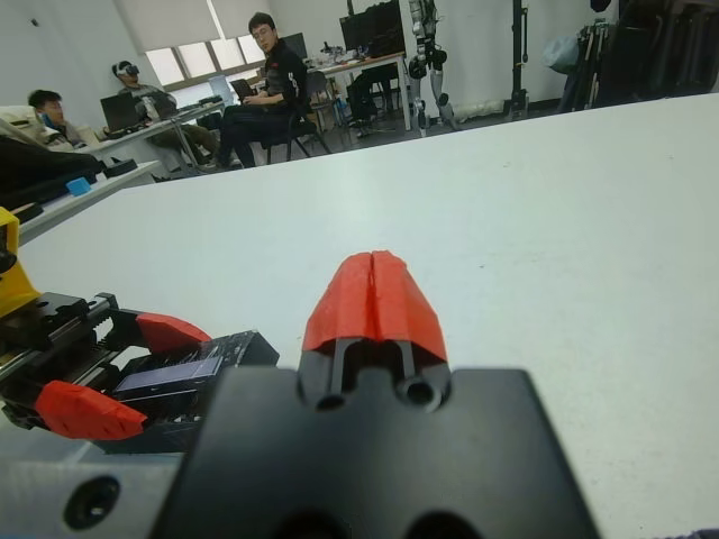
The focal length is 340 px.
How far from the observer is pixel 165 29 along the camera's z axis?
3221mm

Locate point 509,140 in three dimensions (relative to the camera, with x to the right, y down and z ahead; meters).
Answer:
(0.180, -0.194, 0.434)

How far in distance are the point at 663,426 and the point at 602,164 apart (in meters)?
0.28

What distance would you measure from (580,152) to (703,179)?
117 millimetres

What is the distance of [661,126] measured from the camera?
0.36 m

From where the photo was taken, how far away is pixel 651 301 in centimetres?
18.5

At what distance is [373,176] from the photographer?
44.9 cm

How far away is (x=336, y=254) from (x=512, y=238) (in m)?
0.15

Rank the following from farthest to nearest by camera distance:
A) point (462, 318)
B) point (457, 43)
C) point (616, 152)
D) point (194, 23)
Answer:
point (194, 23) → point (457, 43) → point (616, 152) → point (462, 318)

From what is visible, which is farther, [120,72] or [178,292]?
[120,72]

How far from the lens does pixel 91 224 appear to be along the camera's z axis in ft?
2.02

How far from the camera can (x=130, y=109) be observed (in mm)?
2615

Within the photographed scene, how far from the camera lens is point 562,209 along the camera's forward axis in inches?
10.97

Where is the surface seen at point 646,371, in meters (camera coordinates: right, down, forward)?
(0.129, 0.037, 0.155)

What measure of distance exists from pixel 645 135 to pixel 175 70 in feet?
14.07

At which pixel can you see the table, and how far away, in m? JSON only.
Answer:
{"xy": [585, 225], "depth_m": 0.255}

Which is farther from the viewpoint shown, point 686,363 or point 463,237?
point 463,237

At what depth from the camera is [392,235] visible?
0.31 metres
